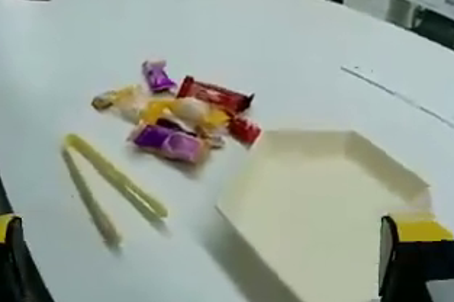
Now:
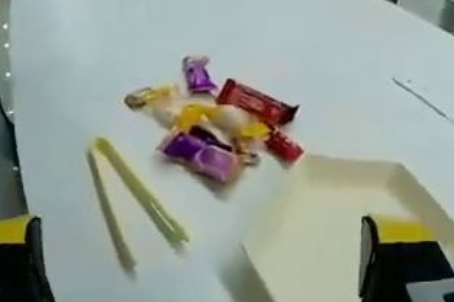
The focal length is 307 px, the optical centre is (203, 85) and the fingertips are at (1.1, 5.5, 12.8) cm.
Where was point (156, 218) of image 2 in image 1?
[134, 200]
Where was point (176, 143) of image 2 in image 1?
[145, 133]
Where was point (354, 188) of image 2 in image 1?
[314, 157]
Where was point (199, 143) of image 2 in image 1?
[166, 131]
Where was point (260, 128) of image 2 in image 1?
[220, 116]
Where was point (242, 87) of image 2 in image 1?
[200, 83]
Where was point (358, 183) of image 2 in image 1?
[318, 153]
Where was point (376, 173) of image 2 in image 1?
[332, 141]
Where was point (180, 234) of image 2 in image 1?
[158, 212]
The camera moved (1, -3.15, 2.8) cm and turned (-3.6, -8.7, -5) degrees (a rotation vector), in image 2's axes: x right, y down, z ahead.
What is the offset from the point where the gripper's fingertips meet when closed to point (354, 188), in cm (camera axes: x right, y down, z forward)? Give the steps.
Match in image 1: (314, 157)
Lens distortion: too large to triangulate
Depth by eye ≈ 27.2 cm
Right of the camera ≈ 15.3 cm
Down from the camera ≈ 10.4 cm
Offset = (right, down, depth) - fingertips = (15.3, 10.4, 27.2) - (1.1, 5.5, 12.8) = (14.2, 4.9, 14.4) cm
Would closing now pinch that exact spot? no
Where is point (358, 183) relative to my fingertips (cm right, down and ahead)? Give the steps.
Match in image 1: (318, 153)
Lens distortion: too large to triangulate
Depth by eye ≈ 27.2 cm
Right of the camera ≈ 15.8 cm
Down from the camera ≈ 10.0 cm
Offset = (right, down, depth) - fingertips = (15.8, 10.0, 27.2) - (1.1, 5.5, 12.8) = (14.7, 4.5, 14.4) cm
Would closing now pinch that exact spot? no
